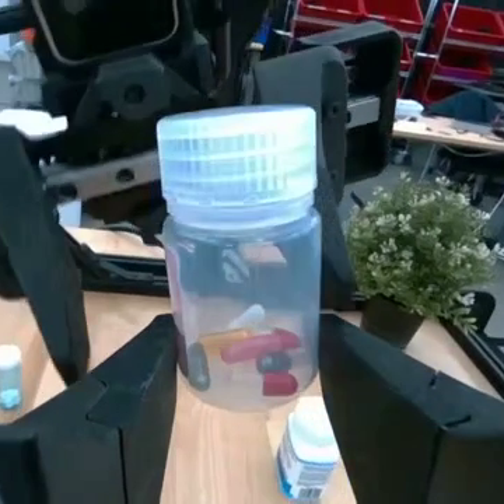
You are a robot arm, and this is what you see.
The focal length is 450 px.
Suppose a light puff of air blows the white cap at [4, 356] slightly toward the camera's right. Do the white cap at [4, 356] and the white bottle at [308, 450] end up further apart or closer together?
closer together
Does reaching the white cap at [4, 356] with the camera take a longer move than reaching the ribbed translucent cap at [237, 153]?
yes
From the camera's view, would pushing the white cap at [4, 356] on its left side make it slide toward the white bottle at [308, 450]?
yes
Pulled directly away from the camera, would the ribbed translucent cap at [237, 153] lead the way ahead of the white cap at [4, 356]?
no
